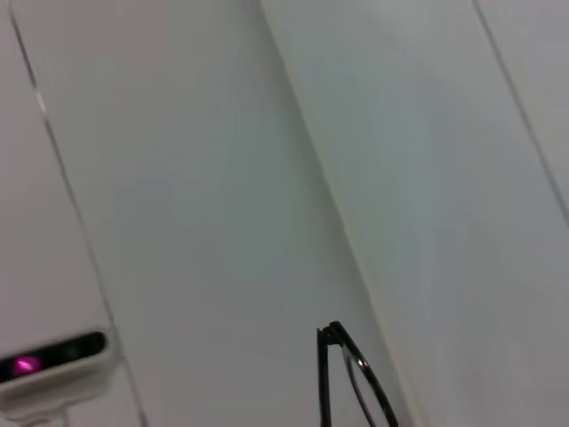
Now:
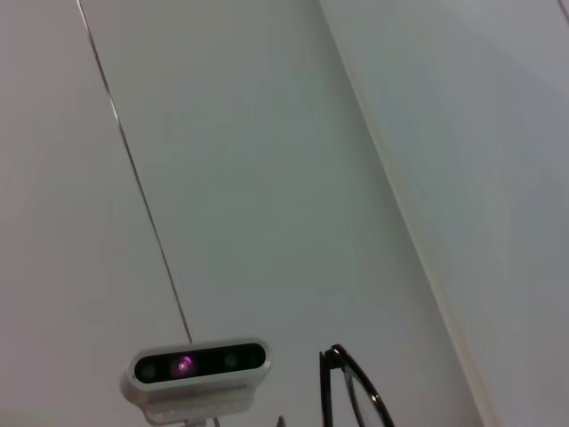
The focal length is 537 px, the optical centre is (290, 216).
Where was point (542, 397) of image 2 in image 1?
[479, 397]
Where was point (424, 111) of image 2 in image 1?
[365, 120]
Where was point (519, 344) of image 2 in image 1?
[457, 347]
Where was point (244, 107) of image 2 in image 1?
[187, 113]
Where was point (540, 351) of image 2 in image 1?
[476, 354]
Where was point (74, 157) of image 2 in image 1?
[6, 167]
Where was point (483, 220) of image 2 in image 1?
[421, 227]
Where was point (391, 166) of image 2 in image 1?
[335, 173]
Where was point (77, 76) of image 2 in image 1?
[9, 82]
